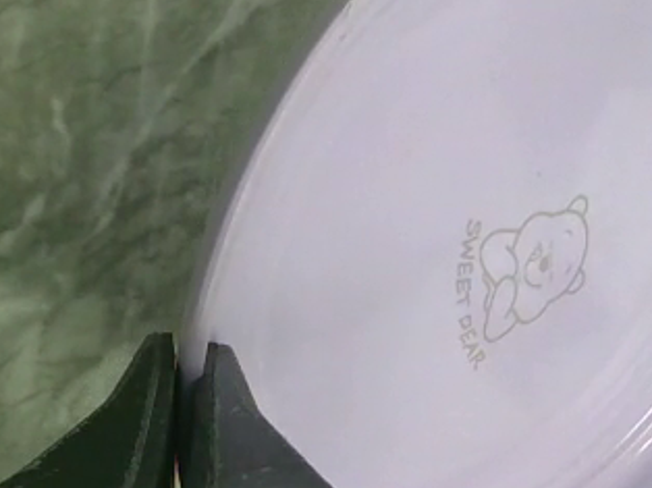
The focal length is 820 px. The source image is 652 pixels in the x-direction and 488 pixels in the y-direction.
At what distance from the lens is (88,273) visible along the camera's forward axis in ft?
0.694

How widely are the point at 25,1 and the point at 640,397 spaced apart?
0.637 ft

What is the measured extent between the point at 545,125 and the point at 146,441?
0.121 meters

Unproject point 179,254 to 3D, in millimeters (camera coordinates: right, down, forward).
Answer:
(-43, 3, 233)

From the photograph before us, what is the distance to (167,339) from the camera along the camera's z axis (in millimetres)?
144

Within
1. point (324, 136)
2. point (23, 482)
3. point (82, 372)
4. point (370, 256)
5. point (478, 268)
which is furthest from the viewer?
point (82, 372)

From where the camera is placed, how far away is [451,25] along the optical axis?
15.2cm

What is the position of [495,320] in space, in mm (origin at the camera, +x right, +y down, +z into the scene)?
(39, 18, 198)

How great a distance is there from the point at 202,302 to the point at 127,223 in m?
0.099

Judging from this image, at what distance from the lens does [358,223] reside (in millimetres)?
159

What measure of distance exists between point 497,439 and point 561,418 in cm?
2.3

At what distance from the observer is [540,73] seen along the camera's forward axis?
6.78 inches

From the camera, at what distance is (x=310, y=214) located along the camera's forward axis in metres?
0.150

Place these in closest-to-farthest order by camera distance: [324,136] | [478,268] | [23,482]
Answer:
[23,482], [324,136], [478,268]

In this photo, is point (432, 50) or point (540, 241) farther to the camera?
point (540, 241)

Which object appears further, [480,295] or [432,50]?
[480,295]

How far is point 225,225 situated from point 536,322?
0.110 m

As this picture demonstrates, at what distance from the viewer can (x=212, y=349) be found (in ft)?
0.439

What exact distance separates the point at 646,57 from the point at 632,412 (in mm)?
103

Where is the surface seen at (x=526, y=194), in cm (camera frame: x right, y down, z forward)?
(4.4, -1.1, 18.7)

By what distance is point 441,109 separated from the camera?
160 mm

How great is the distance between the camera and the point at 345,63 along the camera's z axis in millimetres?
141

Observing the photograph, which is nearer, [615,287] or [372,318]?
[372,318]
